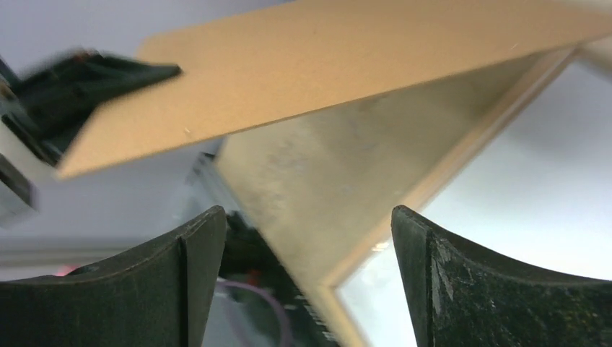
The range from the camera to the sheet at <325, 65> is 243 mm.
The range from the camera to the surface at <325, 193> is 492 mm.
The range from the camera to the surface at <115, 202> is 711 mm.
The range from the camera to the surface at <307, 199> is 512 mm.
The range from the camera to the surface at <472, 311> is 75 mm.
